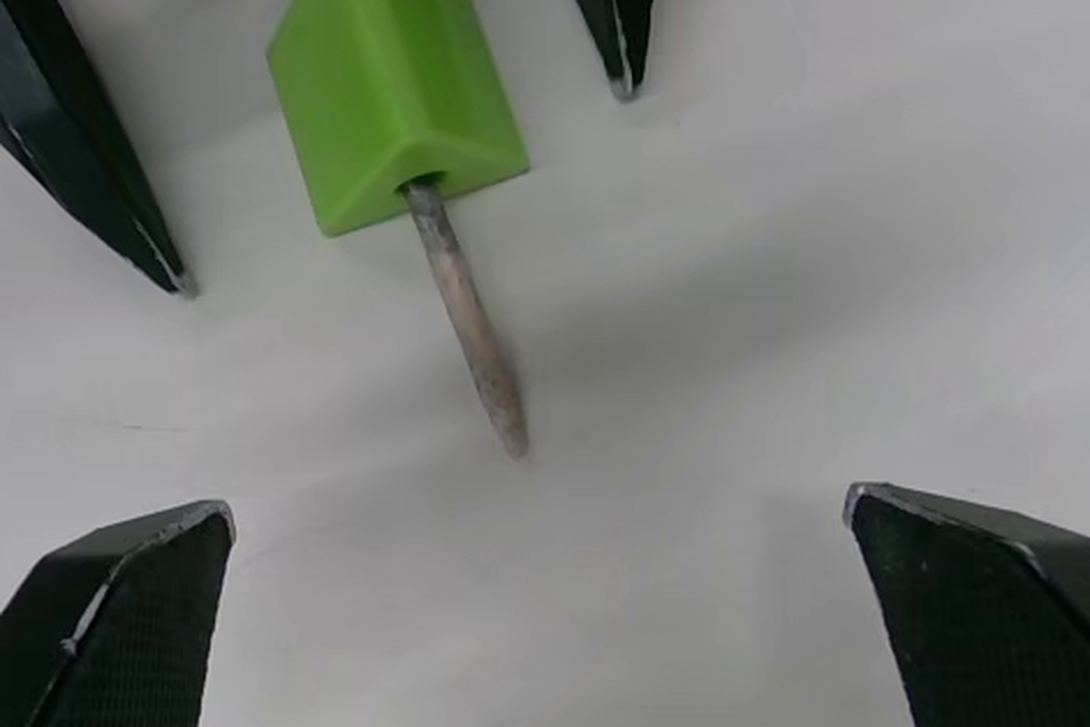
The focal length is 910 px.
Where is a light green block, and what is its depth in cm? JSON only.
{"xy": [387, 79], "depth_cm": 11.1}
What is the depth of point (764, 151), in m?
0.126
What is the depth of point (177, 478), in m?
0.131
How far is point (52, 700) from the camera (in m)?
0.060
